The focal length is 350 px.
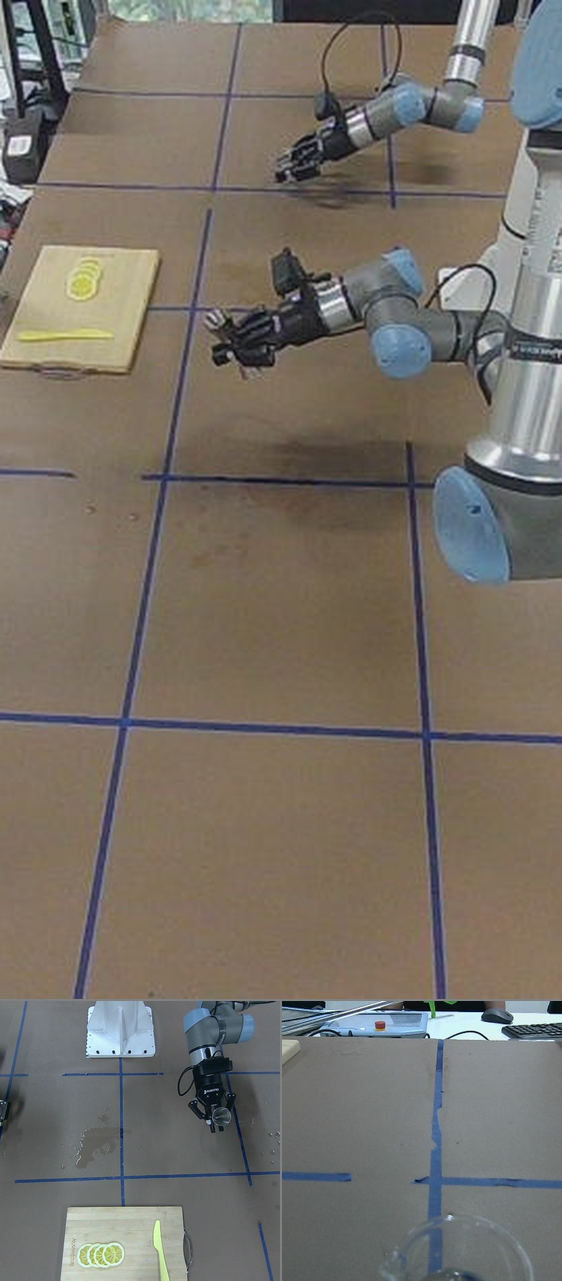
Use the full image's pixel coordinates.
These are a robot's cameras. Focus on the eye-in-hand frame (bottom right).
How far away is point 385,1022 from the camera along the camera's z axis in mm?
1009

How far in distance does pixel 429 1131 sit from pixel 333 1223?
0.145 m

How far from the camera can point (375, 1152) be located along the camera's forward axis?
327 millimetres

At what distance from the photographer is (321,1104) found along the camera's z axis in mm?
410

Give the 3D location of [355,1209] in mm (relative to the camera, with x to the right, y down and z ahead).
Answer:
(-50, 51, 266)

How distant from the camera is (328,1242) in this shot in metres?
0.239

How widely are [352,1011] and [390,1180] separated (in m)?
0.836

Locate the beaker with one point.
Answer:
(459, 1268)

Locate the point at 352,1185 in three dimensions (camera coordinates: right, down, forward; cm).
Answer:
(-5.7, 3.7, 28.8)

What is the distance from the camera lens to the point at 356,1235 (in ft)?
0.801

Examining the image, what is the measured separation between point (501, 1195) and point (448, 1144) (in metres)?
0.082

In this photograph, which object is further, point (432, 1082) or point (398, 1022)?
point (398, 1022)

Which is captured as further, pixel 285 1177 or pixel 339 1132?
pixel 339 1132

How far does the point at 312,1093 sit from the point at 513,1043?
0.363 meters

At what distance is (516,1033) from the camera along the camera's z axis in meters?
0.968

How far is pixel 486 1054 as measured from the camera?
1.839 feet

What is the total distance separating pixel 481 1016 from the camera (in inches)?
45.42
